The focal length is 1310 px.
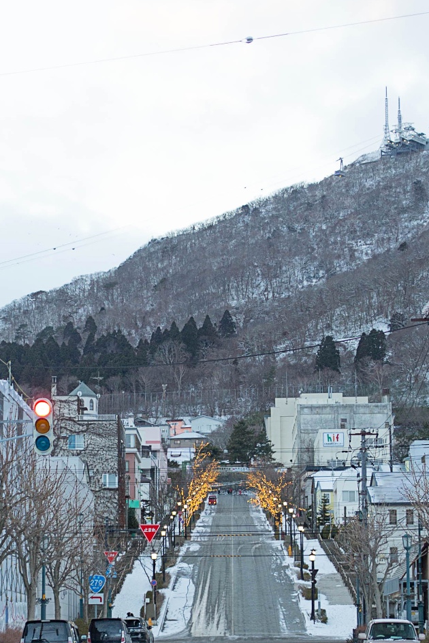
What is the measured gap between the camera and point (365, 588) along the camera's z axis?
74.8 metres

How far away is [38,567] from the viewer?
57.3 metres

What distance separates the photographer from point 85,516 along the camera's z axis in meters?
78.2

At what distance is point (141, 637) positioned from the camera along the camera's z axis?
179 ft

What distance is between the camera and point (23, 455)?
53908mm

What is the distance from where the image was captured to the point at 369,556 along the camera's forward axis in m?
69.6

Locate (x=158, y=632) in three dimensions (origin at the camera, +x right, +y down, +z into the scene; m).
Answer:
(-3.41, 18.78, 77.73)

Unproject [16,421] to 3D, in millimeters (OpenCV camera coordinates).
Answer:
(-4807, 2433, 31556)

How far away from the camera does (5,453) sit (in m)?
50.1

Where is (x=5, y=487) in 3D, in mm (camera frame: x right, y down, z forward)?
(-7798, 6164, 48293)

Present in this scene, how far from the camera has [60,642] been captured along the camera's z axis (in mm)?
37037

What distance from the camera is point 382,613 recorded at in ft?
250
